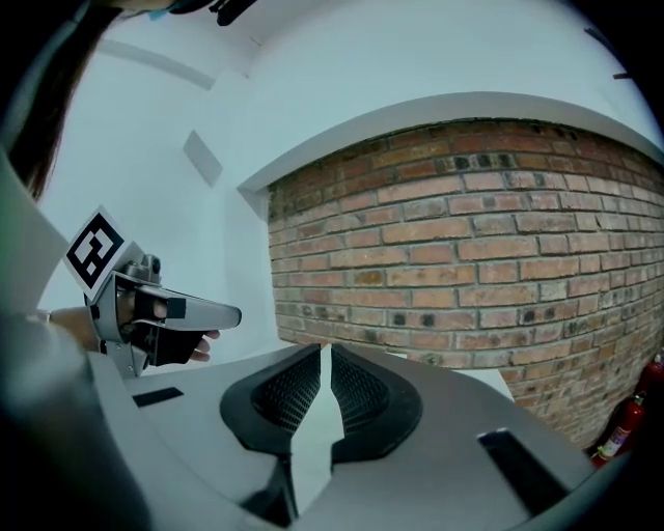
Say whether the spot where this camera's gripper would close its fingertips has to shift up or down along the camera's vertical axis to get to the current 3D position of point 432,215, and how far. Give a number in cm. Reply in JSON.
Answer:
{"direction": "up", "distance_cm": 18.1}

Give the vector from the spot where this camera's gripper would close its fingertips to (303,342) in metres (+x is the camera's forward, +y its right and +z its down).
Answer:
(0.464, -0.104, 0.252)

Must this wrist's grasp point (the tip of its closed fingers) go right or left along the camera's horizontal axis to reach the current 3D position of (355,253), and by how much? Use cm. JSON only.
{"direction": "right", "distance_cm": 7.7}

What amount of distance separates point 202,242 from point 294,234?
1.087ft

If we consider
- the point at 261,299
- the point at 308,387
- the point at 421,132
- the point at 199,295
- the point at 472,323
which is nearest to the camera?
the point at 308,387

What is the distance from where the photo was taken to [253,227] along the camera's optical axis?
0.602 m

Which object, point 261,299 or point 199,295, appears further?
point 261,299

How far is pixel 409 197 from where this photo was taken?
381mm

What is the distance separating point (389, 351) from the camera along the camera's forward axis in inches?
16.23

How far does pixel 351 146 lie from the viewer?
44.9cm

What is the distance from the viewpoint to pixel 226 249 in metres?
0.512

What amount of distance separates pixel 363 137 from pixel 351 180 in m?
0.136

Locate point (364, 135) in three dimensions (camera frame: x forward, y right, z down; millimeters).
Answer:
(359, 92, -361)

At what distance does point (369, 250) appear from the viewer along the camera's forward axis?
17.37 inches

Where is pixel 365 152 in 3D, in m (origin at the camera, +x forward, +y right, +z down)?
(0.429, 0.107, -0.354)

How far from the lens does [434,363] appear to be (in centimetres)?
34.7

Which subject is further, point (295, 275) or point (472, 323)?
point (295, 275)

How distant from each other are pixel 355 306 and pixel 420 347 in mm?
223

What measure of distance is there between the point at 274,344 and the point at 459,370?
65.2 centimetres

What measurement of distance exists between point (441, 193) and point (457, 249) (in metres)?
0.150

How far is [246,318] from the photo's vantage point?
54.5cm

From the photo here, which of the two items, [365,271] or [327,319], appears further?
[327,319]

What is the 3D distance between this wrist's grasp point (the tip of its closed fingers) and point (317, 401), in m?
0.248

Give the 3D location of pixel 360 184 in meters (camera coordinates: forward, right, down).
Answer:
(0.446, 0.088, -0.248)

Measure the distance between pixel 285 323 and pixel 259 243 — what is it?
351 mm

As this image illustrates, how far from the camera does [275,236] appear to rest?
63.2cm

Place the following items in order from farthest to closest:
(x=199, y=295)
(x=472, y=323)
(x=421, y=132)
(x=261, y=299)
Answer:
(x=261, y=299), (x=199, y=295), (x=421, y=132), (x=472, y=323)
